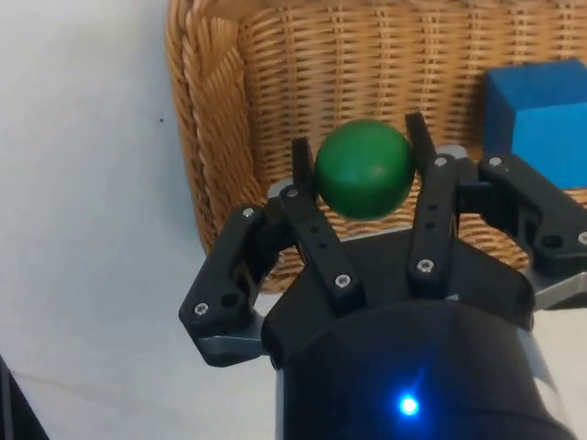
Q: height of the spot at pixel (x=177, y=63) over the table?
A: ~6.3 cm
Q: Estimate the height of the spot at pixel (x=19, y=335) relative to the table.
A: ~0.0 cm
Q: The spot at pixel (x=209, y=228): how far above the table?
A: ~6.7 cm
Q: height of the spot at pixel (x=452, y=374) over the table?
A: ~24.5 cm
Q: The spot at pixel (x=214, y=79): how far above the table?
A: ~4.2 cm
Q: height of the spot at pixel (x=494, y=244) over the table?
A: ~4.2 cm
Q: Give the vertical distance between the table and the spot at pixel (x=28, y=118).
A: ~0.0 cm
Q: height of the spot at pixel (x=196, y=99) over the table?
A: ~6.4 cm
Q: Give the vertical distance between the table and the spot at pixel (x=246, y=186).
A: ~2.5 cm
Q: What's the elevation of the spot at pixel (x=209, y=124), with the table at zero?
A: ~5.4 cm
